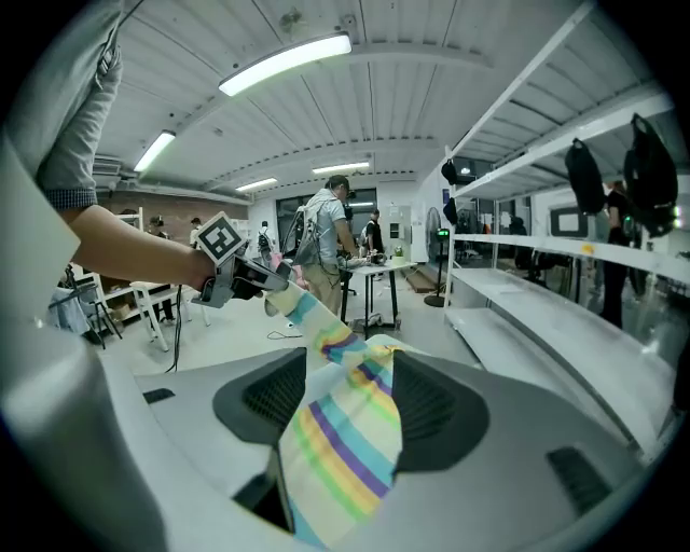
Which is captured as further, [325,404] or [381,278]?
[381,278]

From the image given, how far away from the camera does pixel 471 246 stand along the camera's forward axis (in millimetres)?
4430

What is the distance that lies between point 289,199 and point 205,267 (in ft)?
17.422

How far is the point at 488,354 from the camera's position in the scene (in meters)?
0.905

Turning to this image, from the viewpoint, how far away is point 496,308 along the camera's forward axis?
1448mm

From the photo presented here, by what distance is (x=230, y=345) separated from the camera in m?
1.475

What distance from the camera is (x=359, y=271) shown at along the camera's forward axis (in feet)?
4.169

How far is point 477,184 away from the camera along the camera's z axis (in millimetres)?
956

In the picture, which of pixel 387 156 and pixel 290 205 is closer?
pixel 387 156

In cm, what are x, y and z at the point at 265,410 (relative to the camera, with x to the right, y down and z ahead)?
(-3.6, 6.2, 5.6)

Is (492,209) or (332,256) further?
(492,209)

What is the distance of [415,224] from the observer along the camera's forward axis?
4189 millimetres

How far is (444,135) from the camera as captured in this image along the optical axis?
82.36 inches

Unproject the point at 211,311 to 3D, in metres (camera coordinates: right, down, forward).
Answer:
(-2.305, 0.665, 2.275)

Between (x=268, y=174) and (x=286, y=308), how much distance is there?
14.563 ft

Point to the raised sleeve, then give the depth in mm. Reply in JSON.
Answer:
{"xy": [312, 318], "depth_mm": 362}

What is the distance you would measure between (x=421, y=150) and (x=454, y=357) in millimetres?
3382

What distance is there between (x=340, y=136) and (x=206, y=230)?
3.231 meters
